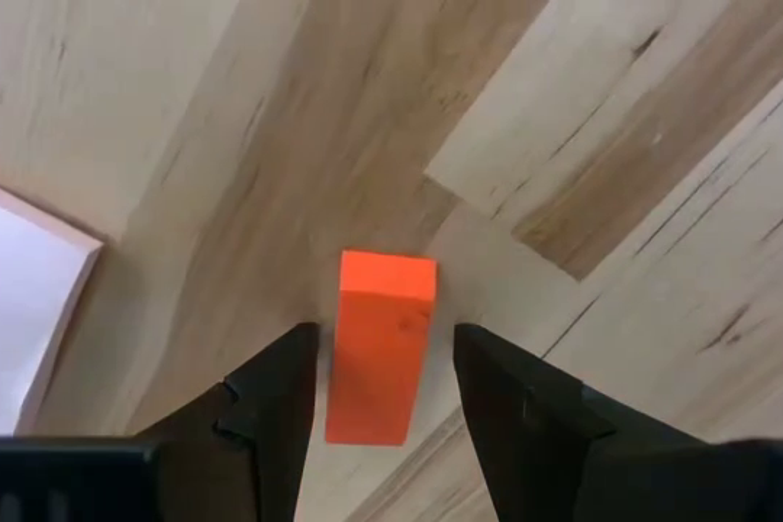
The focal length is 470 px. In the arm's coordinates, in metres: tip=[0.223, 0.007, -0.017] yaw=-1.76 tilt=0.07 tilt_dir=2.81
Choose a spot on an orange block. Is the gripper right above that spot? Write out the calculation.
Orange block: pixel (380, 348)
Going straight down, the gripper lands at: (395, 346)
Gap right in the picture ≈ -0.004 m
Gap up in the picture ≈ 0.005 m
Picture right, in the arm's axes = (cos(yaw), sin(yaw)) = (cos(-1.76), sin(-1.76)) = (-0.188, -0.982)
Picture up, in the arm's axes = (-sin(yaw), cos(yaw)) = (0.982, -0.188)
Move = gap right × picture right + gap up × picture up = -0.004 × (-0.188, -0.982) + 0.005 × (0.982, -0.188) = (0.006, 0.003) m
Goal = tip + move = (0.223, 0.007) + (0.006, 0.003) = (0.229, 0.010) m
Length of the move = √(0.006² + 0.003²) = 0.007 m
Lined up (within 0.02 m)? 0.007 < 0.02, so yes
